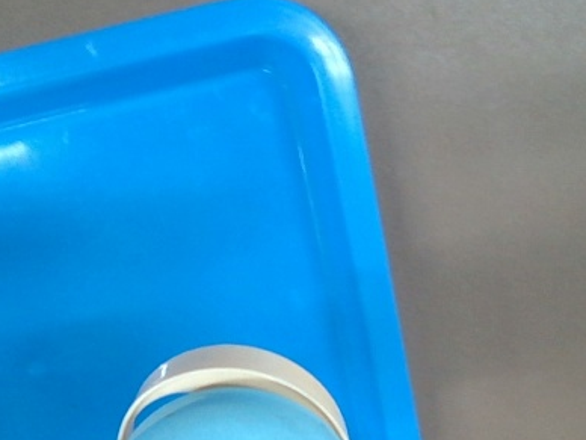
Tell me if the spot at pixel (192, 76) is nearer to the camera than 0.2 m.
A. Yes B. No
B
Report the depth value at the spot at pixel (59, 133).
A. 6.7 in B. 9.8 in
B
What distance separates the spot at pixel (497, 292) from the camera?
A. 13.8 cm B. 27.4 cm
B
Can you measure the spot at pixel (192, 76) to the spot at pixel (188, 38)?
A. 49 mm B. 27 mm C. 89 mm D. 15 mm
B
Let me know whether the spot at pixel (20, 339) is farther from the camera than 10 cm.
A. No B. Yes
B
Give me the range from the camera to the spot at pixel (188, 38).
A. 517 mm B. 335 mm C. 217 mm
C
